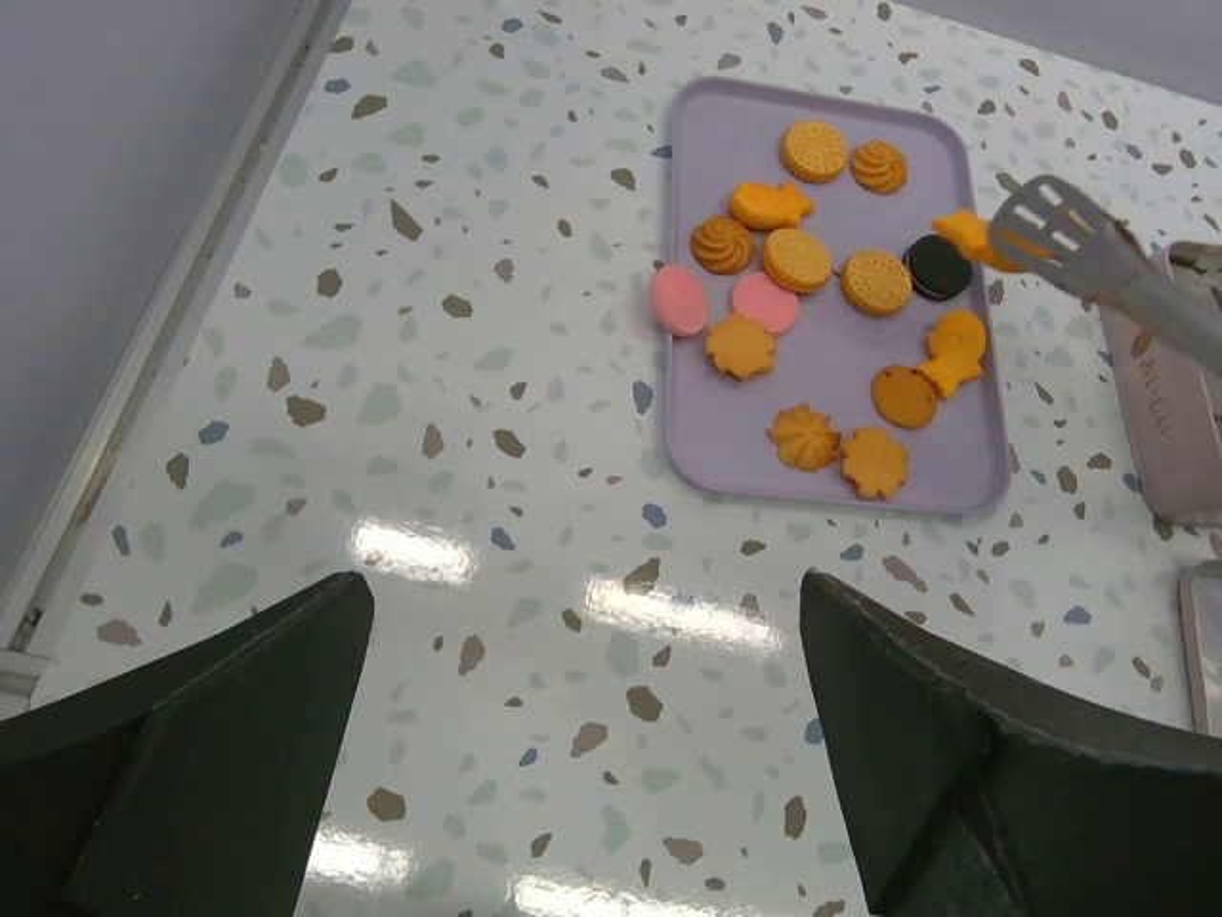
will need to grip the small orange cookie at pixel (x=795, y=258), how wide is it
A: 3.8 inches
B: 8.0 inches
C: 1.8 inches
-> C
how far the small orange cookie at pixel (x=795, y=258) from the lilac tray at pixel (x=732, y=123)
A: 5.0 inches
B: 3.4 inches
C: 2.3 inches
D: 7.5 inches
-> A
